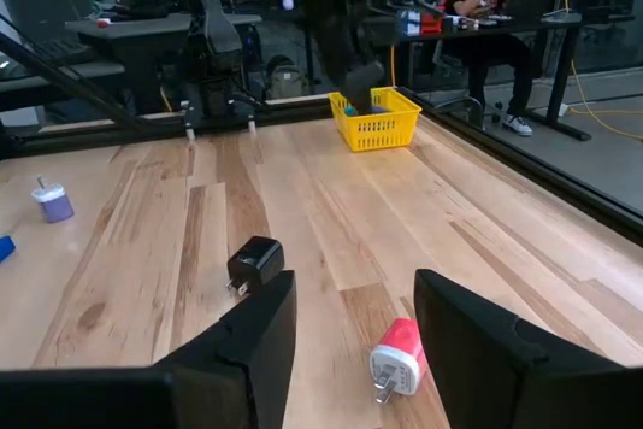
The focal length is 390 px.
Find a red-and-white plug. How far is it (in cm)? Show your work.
Location: (396, 360)
Edge pixels: (390, 326), (404, 394)
Size in the image = √((404 − 390)² + (394 − 326)²) = 69 px
Physical size ≈ 4.0 cm
Distance from the camera = focal length × physical size / size in the image = 390 × 4.0 / 69 = 22.6 cm
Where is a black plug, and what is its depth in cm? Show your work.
Location: (254, 264)
Edge pixels: (229, 288), (279, 242)
Size in the image = √((279 − 229)² + (288 − 242)²) = 68 px
Physical size ≈ 5.6 cm
Distance from the camera = focal length × physical size / size in the image = 390 × 5.6 / 68 = 32.1 cm
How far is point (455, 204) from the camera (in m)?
0.44
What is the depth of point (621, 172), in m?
2.77
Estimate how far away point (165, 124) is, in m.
0.72
